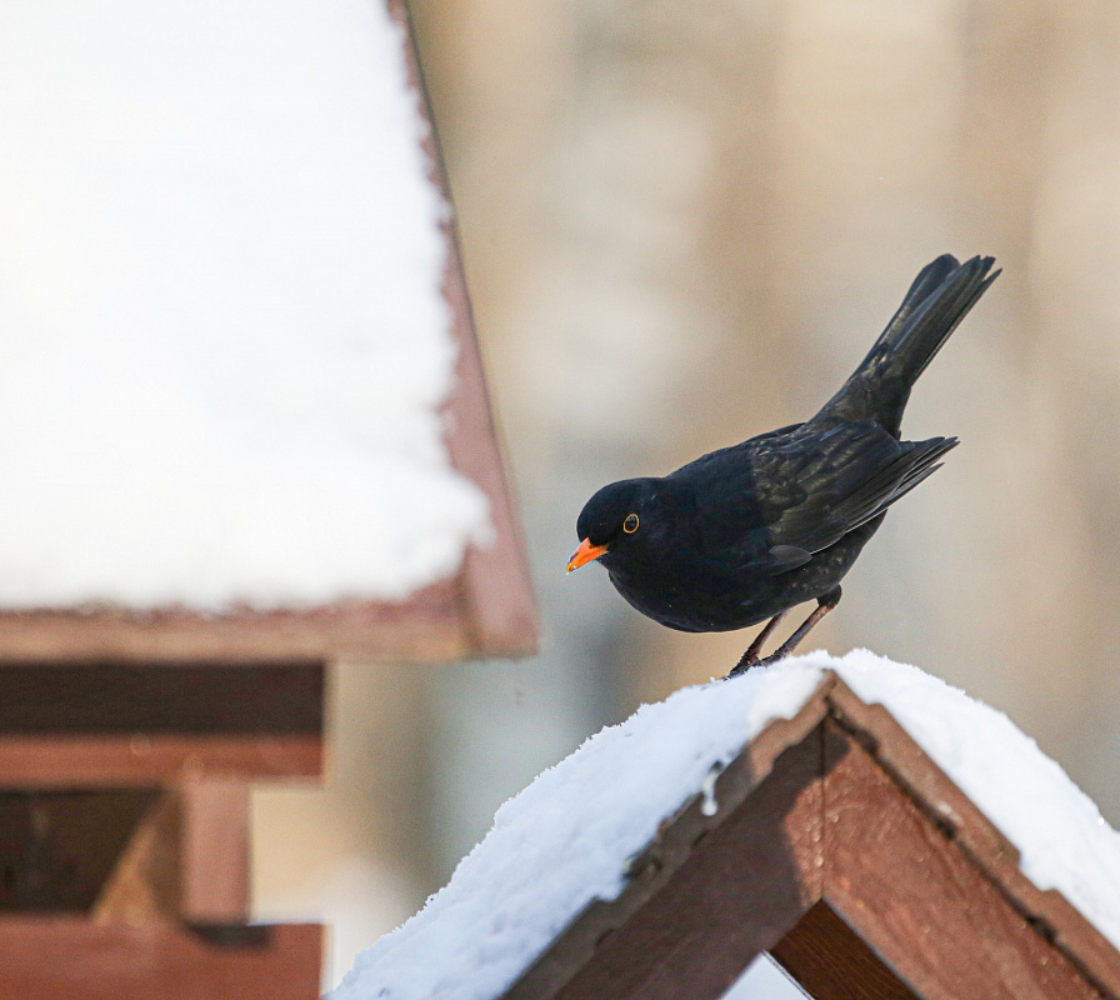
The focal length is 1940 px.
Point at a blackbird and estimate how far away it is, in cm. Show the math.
Location: (781, 490)
Endpoints: (639, 610), (995, 276)
Span in pixels = √((995 - 639)² + (610 - 276)²) = 488 px
Actual span ≈ 20.5 cm
Depth = focal length × actual span / span in pixels = 1940 × 20.5 / 488 = 81.5 cm
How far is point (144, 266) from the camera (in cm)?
50.2
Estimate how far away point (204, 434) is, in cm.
47.8
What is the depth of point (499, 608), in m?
0.458
